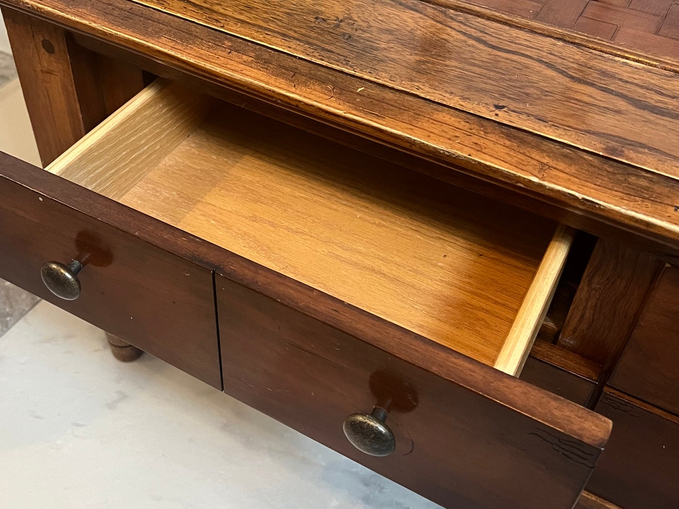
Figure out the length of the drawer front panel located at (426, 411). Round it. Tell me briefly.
A ruler laid along the drawer front panel located at (426, 411) would read about 0.23 meters.
